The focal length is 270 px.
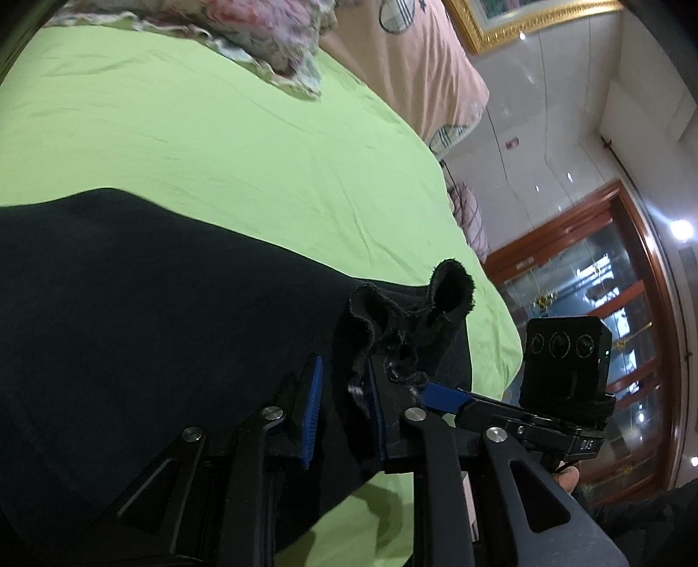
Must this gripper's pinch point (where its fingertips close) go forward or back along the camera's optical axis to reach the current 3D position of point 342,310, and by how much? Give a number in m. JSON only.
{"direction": "forward", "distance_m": 0.022}

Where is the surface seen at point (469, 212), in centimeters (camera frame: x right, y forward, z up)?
(75.6, 144.8, 48.6)

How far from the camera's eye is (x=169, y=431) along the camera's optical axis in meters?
0.08

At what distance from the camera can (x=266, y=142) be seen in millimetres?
207

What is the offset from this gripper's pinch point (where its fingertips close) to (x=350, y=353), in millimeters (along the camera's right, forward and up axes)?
(4, 21, 0)

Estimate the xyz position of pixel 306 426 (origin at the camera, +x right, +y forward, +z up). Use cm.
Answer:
(-1.1, 6.9, -3.8)

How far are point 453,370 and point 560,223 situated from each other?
6.617 ft

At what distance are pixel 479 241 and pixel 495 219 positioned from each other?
325 mm

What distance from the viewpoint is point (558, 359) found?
16.4 centimetres

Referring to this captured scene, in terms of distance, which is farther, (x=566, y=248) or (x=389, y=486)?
(x=566, y=248)

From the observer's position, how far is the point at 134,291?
0.265ft

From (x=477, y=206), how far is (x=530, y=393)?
5.271ft

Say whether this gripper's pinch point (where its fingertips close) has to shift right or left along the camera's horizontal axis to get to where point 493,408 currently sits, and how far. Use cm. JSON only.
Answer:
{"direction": "right", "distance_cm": 7.5}

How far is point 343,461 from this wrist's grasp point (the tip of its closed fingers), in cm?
6.0

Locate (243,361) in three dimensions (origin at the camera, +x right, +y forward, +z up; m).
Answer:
(-0.044, 0.110, -0.030)

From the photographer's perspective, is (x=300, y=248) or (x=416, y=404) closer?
(x=416, y=404)

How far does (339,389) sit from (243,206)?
13.0 cm

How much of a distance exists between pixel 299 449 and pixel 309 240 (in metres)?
0.16

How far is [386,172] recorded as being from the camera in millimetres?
403

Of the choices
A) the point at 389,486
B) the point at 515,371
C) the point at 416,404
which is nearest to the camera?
the point at 416,404

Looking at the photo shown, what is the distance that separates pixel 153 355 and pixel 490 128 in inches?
59.46

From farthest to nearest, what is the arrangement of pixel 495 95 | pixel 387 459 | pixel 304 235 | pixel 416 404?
pixel 495 95
pixel 304 235
pixel 416 404
pixel 387 459

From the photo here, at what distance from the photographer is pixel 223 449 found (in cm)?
6.1

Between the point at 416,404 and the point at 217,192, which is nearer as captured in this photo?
the point at 416,404

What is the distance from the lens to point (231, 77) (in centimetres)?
19.5

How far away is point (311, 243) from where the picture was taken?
20.5 centimetres

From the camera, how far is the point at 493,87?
755 millimetres
